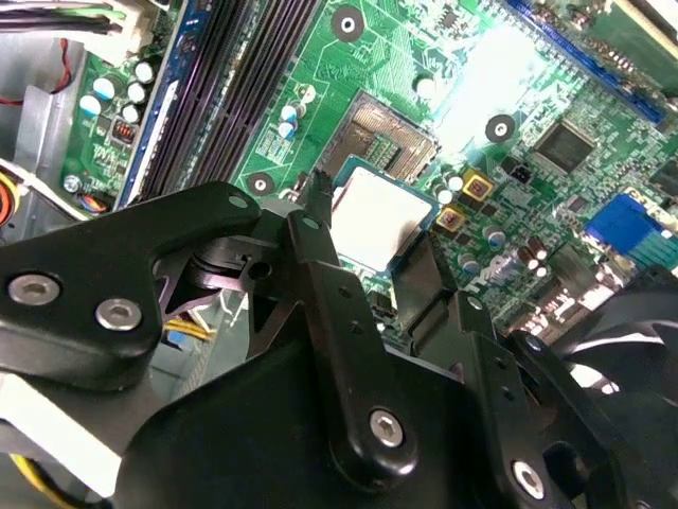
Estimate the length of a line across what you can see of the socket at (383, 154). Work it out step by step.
Physical size ≈ 4.1 cm
Edge pixels: (337, 127), (418, 175)
Size in the image = √((418 - 337)² + (175 - 127)²) = 94 px
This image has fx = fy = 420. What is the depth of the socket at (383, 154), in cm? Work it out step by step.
Depth = focal length × physical size / size in the image = 420 × 4.1 / 94 = 18.3 cm
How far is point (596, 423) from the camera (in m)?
0.097
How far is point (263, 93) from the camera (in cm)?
16.7
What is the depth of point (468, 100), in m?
0.169
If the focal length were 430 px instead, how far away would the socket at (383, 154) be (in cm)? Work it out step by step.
Depth = focal length × physical size / size in the image = 430 × 4.1 / 94 = 18.8 cm
